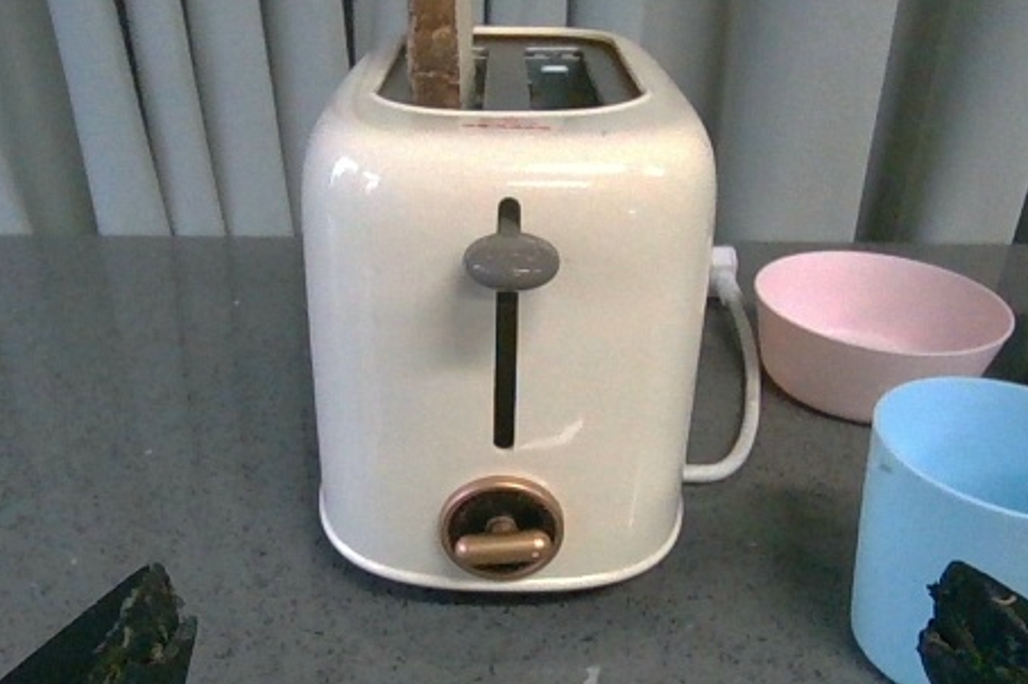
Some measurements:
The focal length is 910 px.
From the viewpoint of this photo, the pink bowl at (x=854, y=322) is 48.0 cm away.
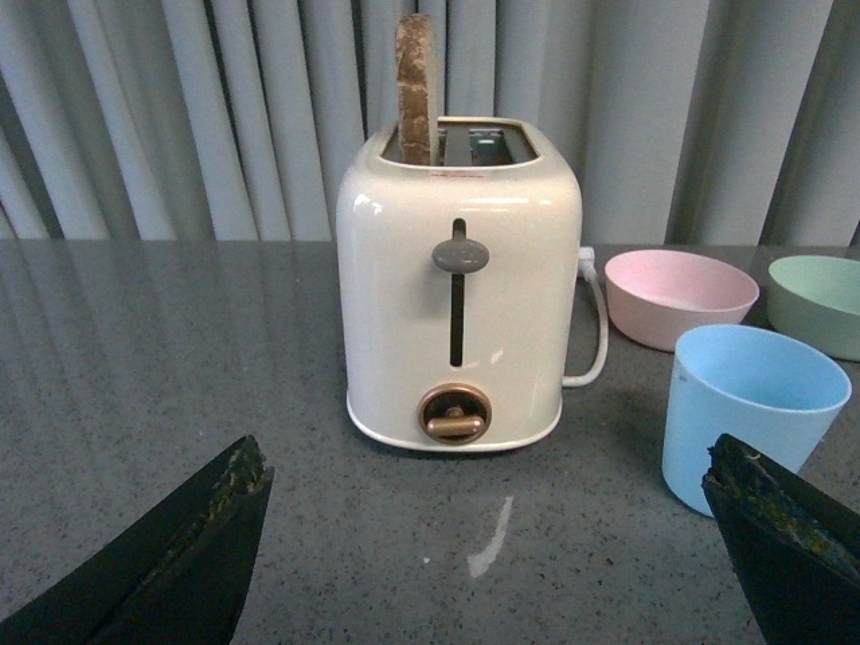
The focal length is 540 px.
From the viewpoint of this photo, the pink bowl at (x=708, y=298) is 45.2 cm away.
